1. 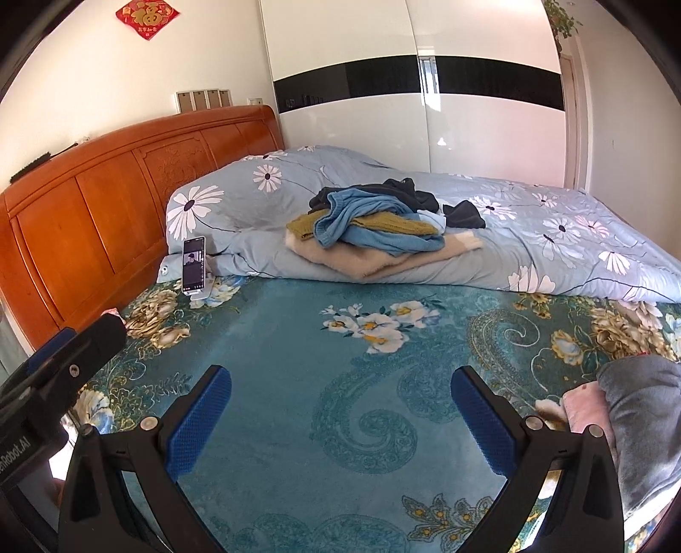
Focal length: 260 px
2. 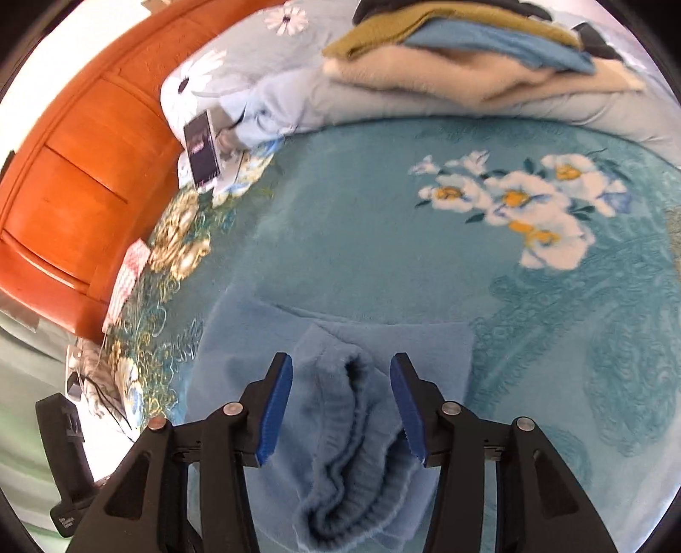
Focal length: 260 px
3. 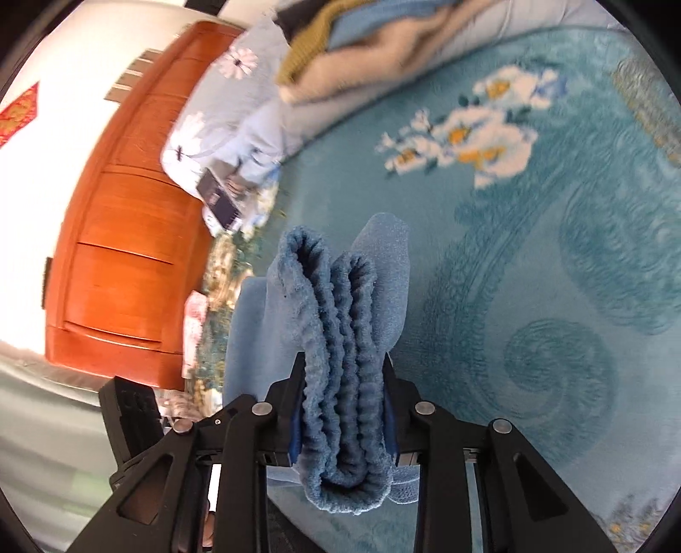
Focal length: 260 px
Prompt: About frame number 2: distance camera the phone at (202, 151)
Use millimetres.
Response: 383 mm.

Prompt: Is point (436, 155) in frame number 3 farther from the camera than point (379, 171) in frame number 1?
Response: No.

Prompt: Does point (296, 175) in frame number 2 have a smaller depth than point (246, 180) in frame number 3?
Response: Yes.

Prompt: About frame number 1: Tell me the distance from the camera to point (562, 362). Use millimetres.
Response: 302 mm.

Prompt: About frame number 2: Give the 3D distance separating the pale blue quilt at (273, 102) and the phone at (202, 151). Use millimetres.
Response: 157 mm.

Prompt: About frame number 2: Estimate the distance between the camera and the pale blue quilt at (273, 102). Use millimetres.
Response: 355 mm.

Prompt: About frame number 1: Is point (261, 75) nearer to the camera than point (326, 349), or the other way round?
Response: Point (326, 349).

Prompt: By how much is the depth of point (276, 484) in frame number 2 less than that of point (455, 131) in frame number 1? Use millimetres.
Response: 1130 mm.

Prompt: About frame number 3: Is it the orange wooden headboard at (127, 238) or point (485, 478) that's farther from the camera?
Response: The orange wooden headboard at (127, 238).

